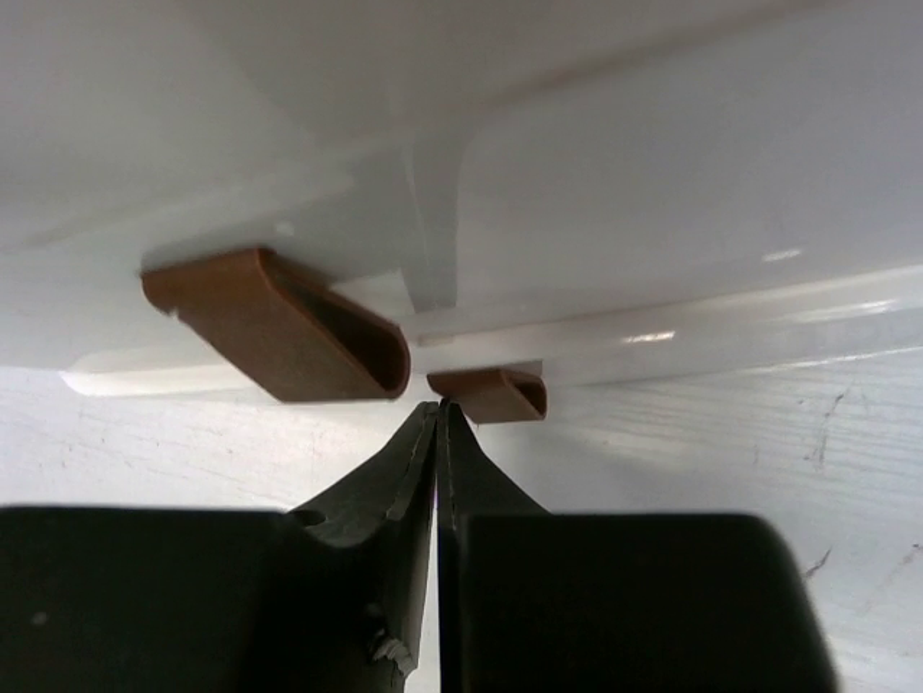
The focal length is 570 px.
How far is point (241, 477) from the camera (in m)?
0.235
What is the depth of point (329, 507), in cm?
8.2
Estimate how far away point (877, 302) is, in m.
0.147
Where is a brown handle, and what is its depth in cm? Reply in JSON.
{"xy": [491, 393], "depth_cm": 14.7}
